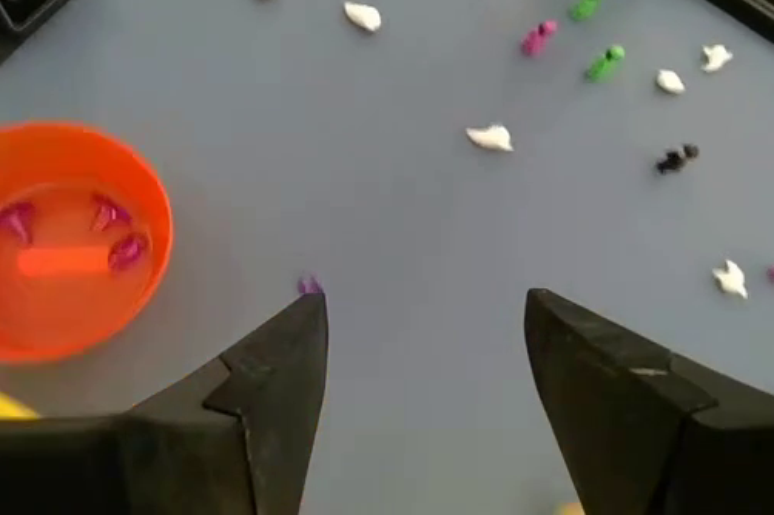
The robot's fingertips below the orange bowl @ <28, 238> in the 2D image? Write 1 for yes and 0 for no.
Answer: 1.
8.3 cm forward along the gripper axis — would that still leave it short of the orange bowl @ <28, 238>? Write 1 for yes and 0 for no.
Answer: 1
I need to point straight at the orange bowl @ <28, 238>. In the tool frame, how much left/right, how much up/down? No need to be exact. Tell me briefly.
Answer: Shift 20 cm to the left and 4 cm down.
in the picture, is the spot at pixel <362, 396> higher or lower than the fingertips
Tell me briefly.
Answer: The spot at pixel <362, 396> is lower in the picture.
